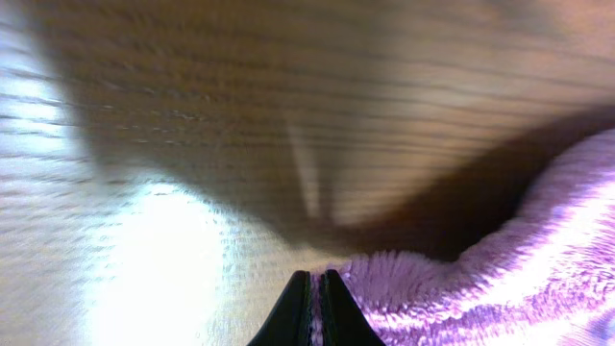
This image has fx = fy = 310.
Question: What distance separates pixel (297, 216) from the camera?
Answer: 0.097 metres.

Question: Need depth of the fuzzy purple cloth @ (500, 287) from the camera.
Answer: 0.135 metres.

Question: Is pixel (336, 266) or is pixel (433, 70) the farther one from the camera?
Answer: Pixel (336, 266).

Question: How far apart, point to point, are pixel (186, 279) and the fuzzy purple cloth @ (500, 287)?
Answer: 0.128 metres.

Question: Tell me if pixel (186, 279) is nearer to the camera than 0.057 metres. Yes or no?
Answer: No.

